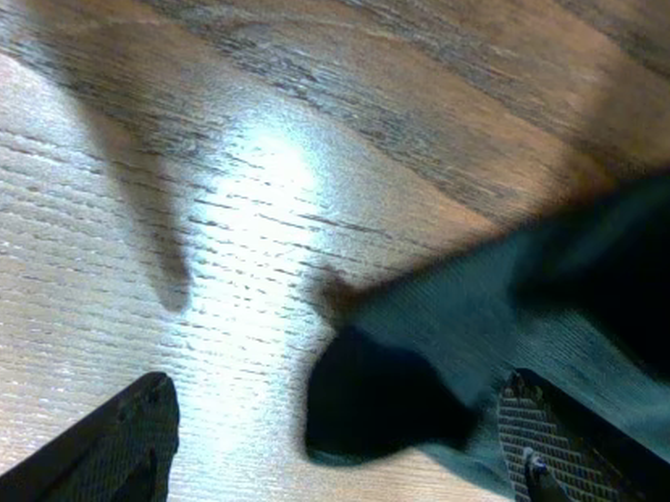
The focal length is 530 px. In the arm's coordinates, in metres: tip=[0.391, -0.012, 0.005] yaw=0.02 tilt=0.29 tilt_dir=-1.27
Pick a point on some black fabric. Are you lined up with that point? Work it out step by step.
Black fabric: pixel (664, 297)
Where the gripper would land: (328, 324)
Gap right in the image ≈ 0.066 m
Gap up in the image ≈ 0.007 m
Image right, in the arm's axes = (cos(yaw), sin(yaw)) = (cos(0.02), sin(0.02)) = (1.000, 0.020)
Image up, in the arm's axes = (-sin(yaw), cos(yaw)) = (-0.020, 1.000)
Move = gap right × image right + gap up × image up = 0.066 × (1.000, 0.020) + 0.007 × (-0.020, 1.000) = (0.066, 0.008) m
New position = tip + move = (0.391, -0.012) + (0.066, 0.008) = (0.457, -0.004) m
Distance to move = √(0.066² + 0.008²) = 0.066 m
Lined up (within 0.02 m)? 0.066 ≥ 0.02, so no
